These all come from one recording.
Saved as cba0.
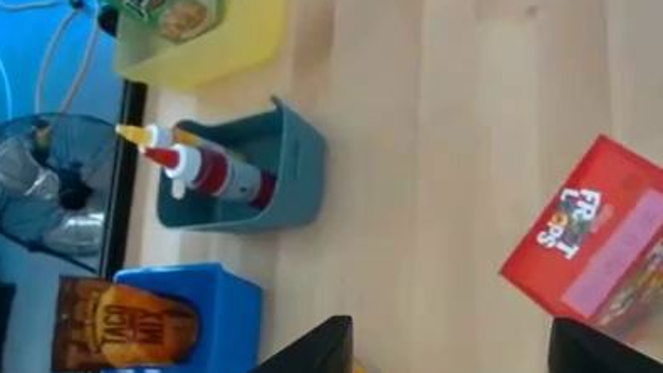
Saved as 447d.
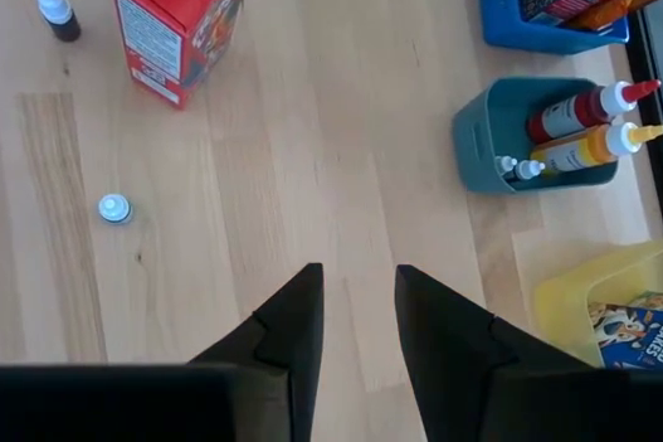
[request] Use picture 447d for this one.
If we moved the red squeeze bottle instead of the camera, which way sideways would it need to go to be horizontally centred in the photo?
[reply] Left
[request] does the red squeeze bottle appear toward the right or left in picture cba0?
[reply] Left
